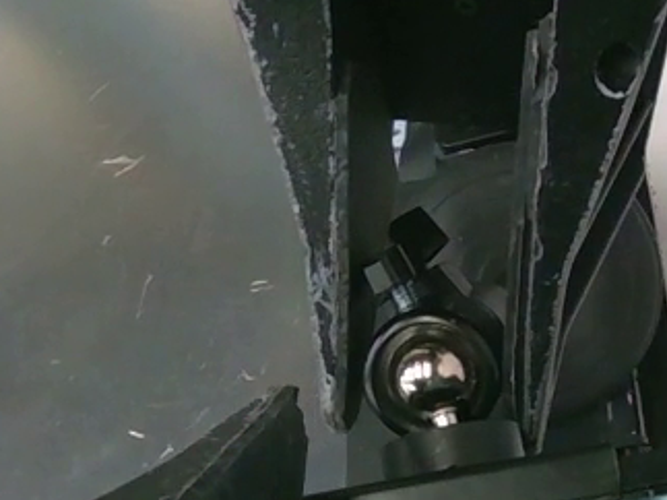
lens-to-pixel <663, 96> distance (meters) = 0.398
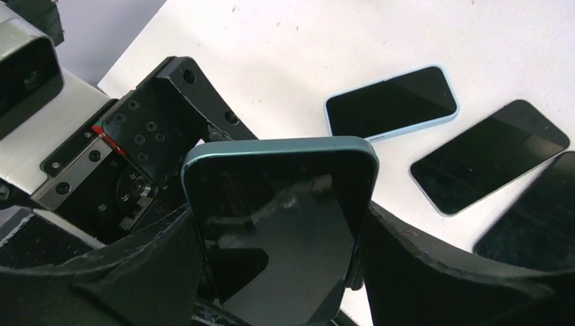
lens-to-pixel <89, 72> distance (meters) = 0.601
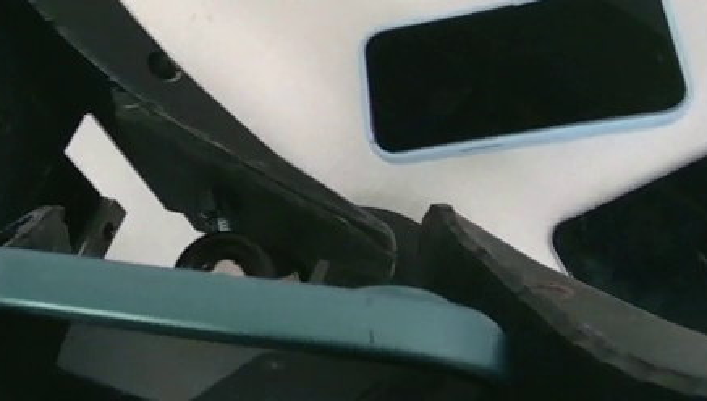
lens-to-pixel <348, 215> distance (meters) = 0.185
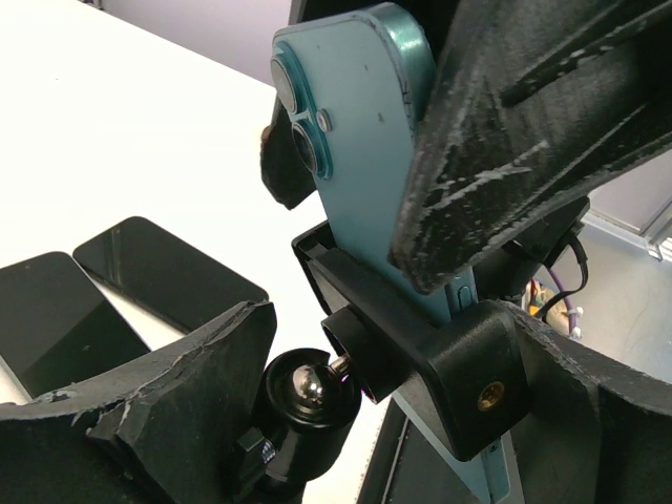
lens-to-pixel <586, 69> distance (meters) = 0.078
